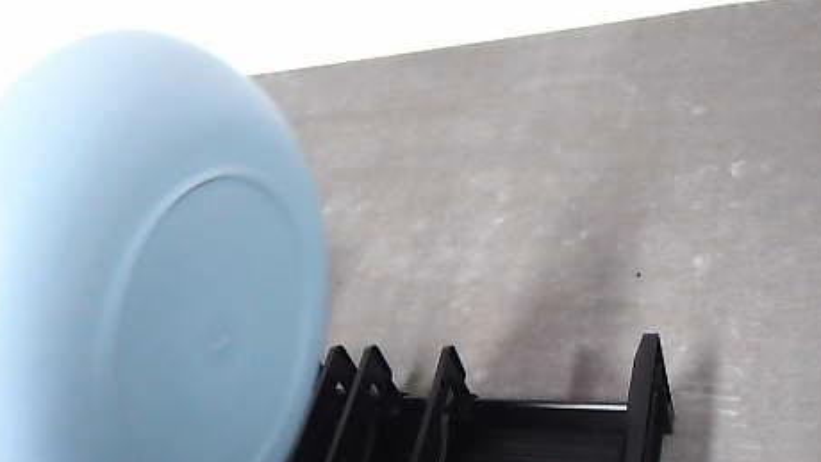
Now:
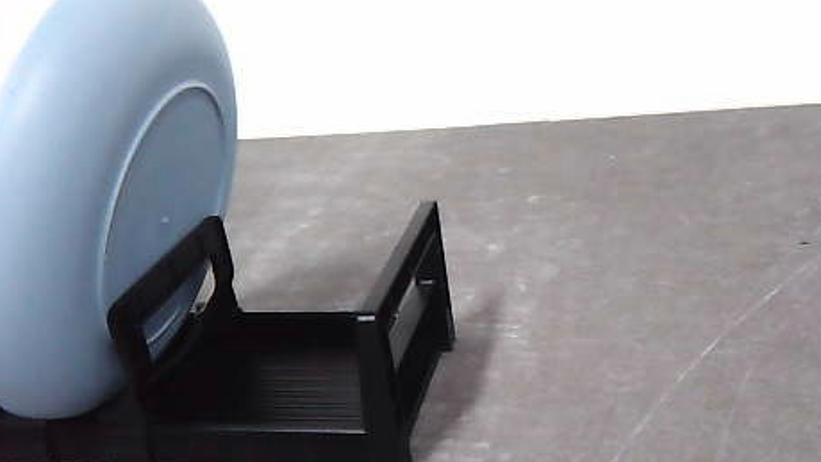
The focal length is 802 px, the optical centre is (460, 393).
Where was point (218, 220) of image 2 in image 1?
[451, 349]
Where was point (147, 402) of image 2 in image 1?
out of view
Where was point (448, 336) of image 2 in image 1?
[669, 420]
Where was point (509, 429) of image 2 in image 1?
out of view
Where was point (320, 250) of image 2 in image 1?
[521, 265]
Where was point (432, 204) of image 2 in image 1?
[655, 336]
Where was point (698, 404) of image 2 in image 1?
out of view
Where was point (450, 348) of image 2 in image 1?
[671, 431]
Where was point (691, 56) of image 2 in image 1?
out of view
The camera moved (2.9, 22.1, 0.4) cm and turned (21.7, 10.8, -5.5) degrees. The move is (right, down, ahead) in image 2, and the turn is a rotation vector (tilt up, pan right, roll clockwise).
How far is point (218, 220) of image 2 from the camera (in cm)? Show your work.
In image 1: (451, 349)
Lens distortion: small
Corrected for the turn = (451, 349) rotated by (-21.7, -10.8, 5.5) degrees = (280, 657)
Disparity in y = 657 − 220 = 437 px
Pixels from centre = 657 − 393 = 264 px
Depth = (focal length × move down − pixels from centre × move ahead) / disparity = (802 × 22.1 − 264 × 0.4) / 437 = (17724.2 − 105.6) / 437 = 17618.6 / 437 = 40.3 cm
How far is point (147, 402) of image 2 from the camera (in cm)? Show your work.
In image 1: out of view, so can't triangulate
Depth ≈ 35.3 cm
